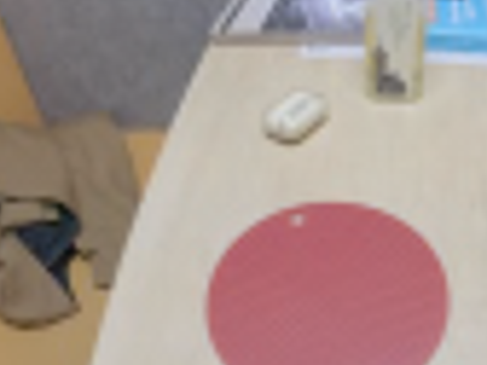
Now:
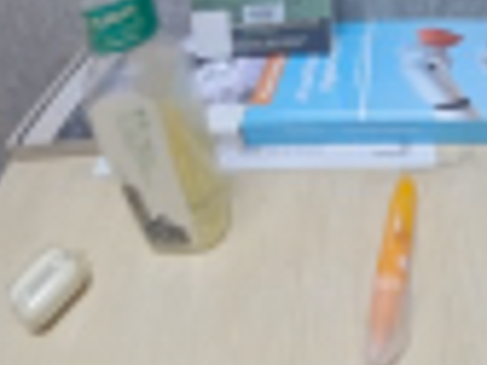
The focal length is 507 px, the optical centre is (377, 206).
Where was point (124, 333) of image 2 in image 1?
[366, 142]
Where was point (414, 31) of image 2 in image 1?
out of view
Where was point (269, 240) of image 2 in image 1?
[451, 100]
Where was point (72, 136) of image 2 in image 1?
[278, 28]
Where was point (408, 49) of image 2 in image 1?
out of view
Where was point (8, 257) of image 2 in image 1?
[240, 103]
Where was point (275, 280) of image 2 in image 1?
[461, 120]
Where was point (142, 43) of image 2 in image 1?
out of view
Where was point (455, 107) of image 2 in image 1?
out of view
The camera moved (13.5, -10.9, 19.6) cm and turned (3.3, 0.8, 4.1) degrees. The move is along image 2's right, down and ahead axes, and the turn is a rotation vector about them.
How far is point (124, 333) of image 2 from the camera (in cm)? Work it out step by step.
Match in image 1: (366, 142)
Lens distortion: too large to triangulate
Depth by eye: about 27.7 cm
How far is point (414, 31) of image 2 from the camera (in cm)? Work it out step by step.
Match in image 1: out of view, so can't triangulate
Depth by eye: about 48.4 cm
